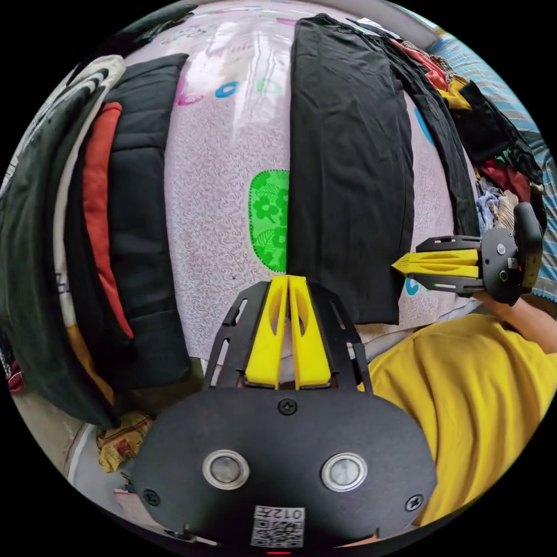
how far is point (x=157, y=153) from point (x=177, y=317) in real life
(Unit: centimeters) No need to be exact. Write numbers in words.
Twenty-two centimetres.
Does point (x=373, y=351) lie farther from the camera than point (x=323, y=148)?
Yes.
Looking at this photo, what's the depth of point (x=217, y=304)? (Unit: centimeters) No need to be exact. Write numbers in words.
Nineteen centimetres.
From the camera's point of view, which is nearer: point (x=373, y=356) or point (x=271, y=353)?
Point (x=271, y=353).
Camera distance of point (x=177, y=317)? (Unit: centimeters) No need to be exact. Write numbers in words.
Nineteen centimetres.
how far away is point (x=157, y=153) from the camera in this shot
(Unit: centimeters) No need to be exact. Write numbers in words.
Fifteen centimetres.
